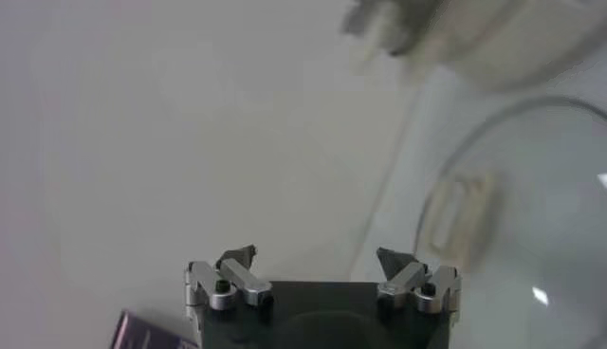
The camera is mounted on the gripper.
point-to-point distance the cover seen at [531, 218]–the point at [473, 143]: 15cm.
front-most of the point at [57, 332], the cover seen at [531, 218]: The cover seen at [531, 218].
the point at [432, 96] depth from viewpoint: 59cm.
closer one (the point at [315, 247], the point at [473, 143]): The point at [473, 143].
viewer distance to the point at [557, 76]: 32cm.
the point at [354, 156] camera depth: 69cm.
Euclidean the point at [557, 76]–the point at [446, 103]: 22cm.
